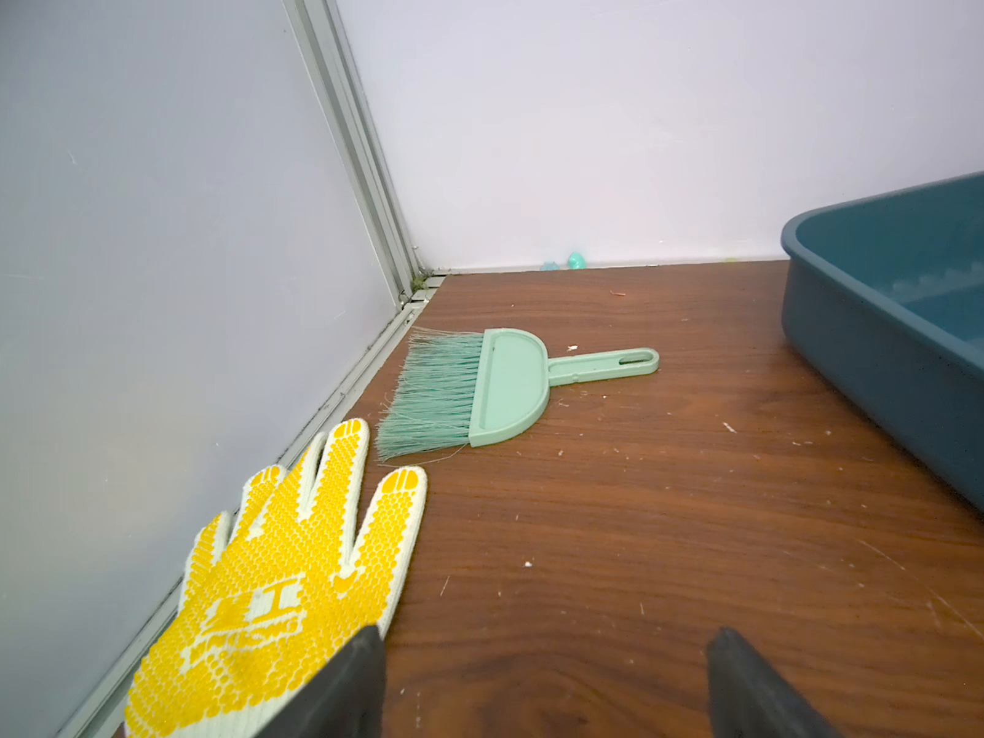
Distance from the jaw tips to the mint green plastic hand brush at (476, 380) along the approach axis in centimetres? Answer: About 21.9 cm, forward only.
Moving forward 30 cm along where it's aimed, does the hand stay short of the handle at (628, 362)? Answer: no
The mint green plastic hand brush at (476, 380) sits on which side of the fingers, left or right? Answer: I'm going with left.
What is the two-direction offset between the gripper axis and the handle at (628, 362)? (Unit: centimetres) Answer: The sideways and vertical offset from the gripper's axis to the handle at (628, 362) is 6.6 cm right and 2.9 cm down.
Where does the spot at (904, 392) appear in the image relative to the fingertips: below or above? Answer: In the image, the spot at (904, 392) is above the fingertips.
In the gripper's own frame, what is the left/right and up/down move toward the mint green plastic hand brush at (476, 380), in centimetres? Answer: It's 4.7 cm left and 3.8 cm down in the gripper's frame.
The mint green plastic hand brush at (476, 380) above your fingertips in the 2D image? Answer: Yes.
